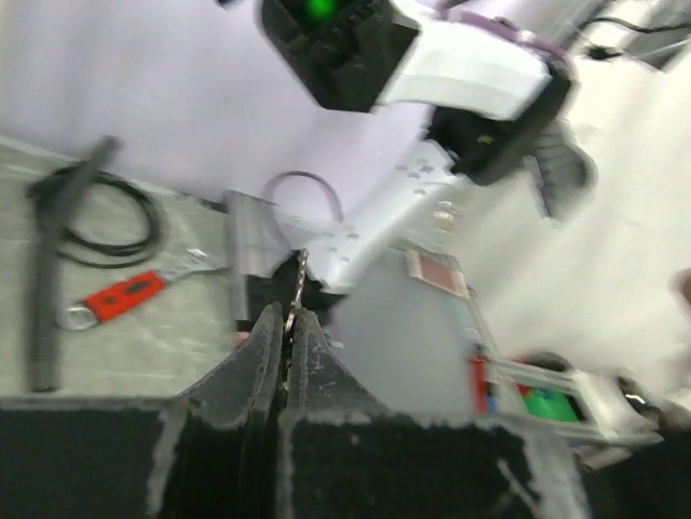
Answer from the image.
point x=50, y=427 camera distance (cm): 3.1
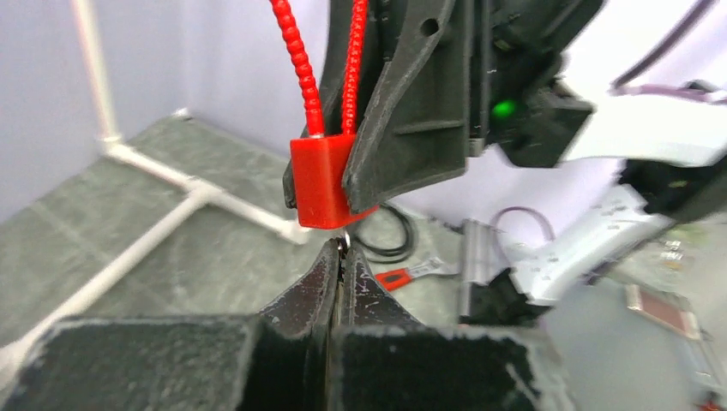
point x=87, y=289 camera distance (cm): 47.7
